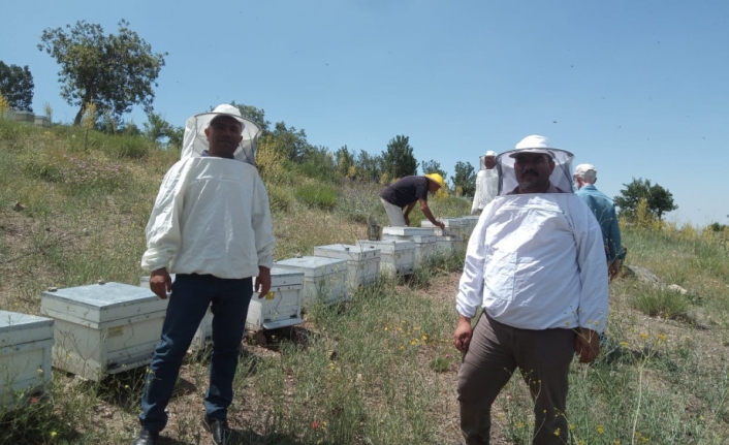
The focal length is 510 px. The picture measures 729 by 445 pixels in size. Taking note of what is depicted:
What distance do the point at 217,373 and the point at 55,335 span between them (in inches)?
43.7

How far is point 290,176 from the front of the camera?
1377cm

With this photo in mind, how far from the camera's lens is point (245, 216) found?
265cm

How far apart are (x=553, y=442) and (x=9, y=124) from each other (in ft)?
42.5

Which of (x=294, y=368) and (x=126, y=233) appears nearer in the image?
(x=294, y=368)

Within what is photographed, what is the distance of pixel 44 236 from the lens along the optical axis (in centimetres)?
588

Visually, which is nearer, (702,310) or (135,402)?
(135,402)

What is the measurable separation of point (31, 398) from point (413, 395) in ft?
6.90

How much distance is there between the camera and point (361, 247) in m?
5.78

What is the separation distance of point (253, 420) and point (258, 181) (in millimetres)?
1391

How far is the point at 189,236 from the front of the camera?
2.54 metres

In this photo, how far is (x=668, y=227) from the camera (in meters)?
14.4

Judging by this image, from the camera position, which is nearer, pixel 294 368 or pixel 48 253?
pixel 294 368

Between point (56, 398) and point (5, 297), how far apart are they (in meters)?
1.98

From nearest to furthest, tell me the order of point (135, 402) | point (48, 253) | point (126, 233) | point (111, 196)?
point (135, 402)
point (48, 253)
point (126, 233)
point (111, 196)

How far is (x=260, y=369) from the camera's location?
11.4ft

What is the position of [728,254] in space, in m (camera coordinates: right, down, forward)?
(8.62, 0.76, 11.95)

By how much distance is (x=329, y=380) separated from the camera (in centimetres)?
329

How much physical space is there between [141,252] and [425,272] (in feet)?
11.6

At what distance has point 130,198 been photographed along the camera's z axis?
8.24 meters

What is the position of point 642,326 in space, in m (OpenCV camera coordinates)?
(3.05, 1.14, 5.53)

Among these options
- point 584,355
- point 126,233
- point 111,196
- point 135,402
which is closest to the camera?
point 584,355

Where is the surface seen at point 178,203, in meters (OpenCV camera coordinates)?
(-0.93, -0.09, 2.53)
